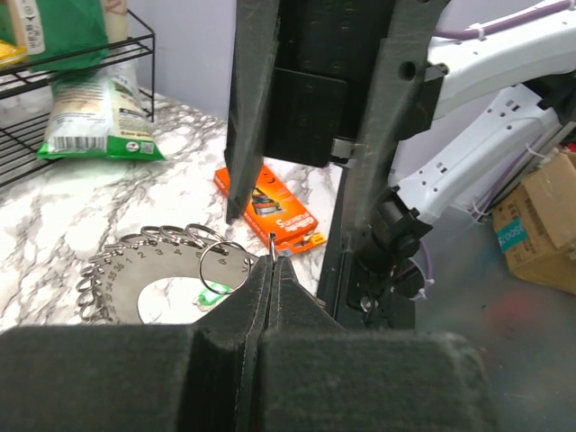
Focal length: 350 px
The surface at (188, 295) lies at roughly 18 inches from the camera.
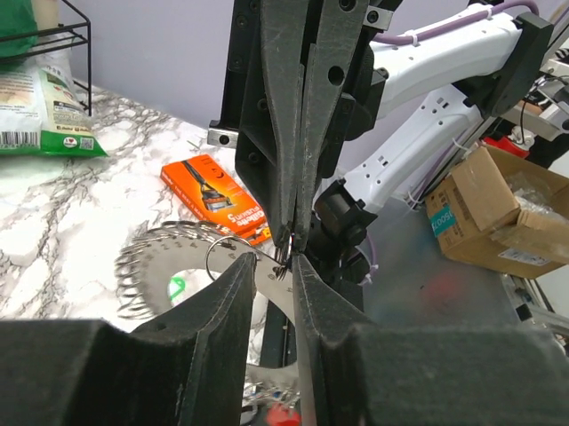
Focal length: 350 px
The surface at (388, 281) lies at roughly 25 inches from the camera.
